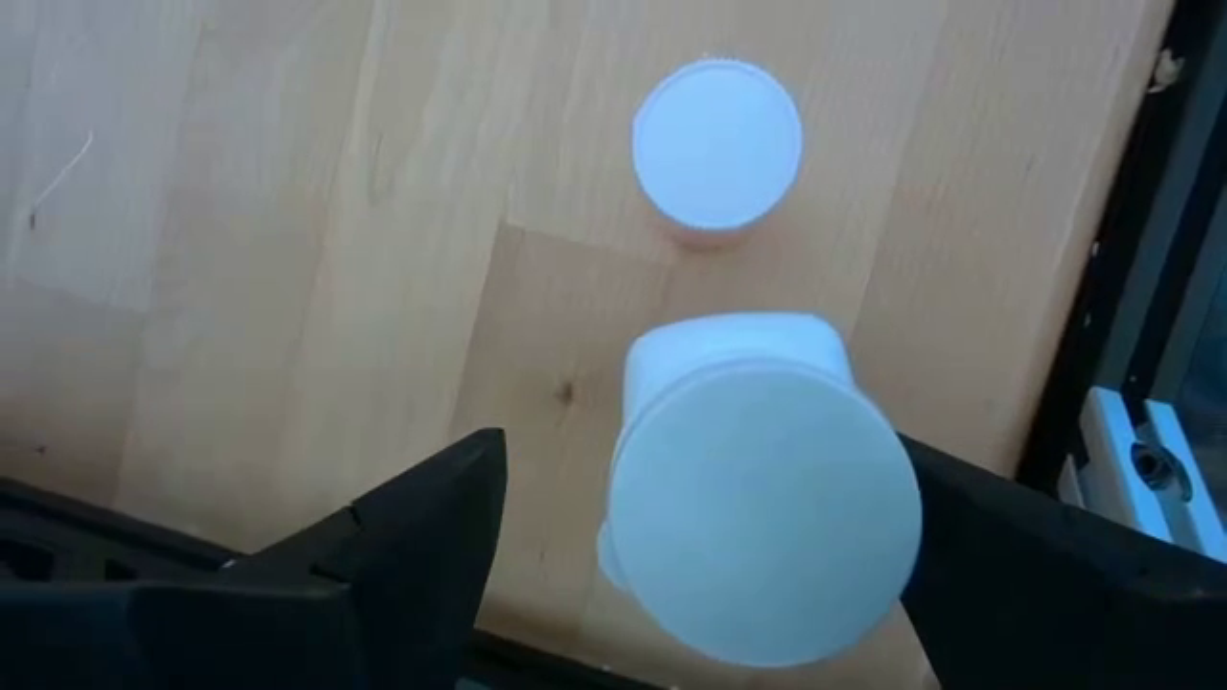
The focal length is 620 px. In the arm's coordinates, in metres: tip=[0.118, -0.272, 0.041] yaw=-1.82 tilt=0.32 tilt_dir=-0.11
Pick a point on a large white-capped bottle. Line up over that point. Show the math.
Large white-capped bottle: pixel (756, 508)
Where the gripper would land: (676, 459)
Offset right in the picture ≈ 0.008 m
Offset up in the picture ≈ 0.001 m
Picture right, in the arm's axes = (cos(yaw), sin(yaw)) = (cos(-1.82), sin(-1.82)) = (-0.247, -0.969)
Picture up, in the arm's axes = (-sin(yaw), cos(yaw)) = (0.969, -0.247)
Move = offset right · picture right + offset up · picture up = 0.008 · (-0.247, -0.969) + 0.001 · (0.969, -0.247) = (-0.001, -0.008) m
New position = tip + move = (0.118, -0.272) + (-0.001, -0.008) = (0.117, -0.280) m
Distance to move = √((-0.001)² + (-0.008)²) = 0.008 m
Lined up already (within 0.02 m)? 0.008 < 0.02, so yes
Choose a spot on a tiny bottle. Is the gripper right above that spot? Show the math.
Tiny bottle: pixel (716, 142)
Where the gripper would land: (676, 459)
Offset right in the picture ≈ 0.006 m
Offset up in the picture ≈ 0.051 m
Picture right, in the arm's axes = (cos(yaw), sin(yaw)) = (cos(-1.82), sin(-1.82)) = (-0.247, -0.969)
Picture up, in the arm's axes = (-sin(yaw), cos(yaw)) = (0.969, -0.247)
Move = offset right · picture right + offset up · picture up = 0.006 · (-0.247, -0.969) + 0.051 · (0.969, -0.247) = (0.048, -0.018) m
New position = tip + move = (0.118, -0.272) + (0.048, -0.018) = (0.166, -0.290) m
Distance to move = √(0.048² + (-0.018)²) = 0.051 m
Lined up (within 0.02 m)? 0.051 ≥ 0.02, so no
